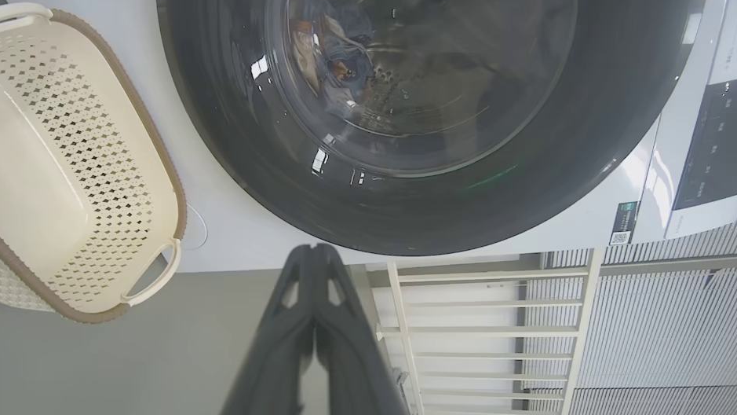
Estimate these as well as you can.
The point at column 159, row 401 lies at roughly 57.2 centimeters from the camera.
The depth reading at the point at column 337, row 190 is 44.1 centimeters.
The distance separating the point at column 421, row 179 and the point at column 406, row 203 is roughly 3.2 centimeters.
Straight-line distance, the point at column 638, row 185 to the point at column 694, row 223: 10.1 centimeters.
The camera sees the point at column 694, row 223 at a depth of 48.0 centimeters.
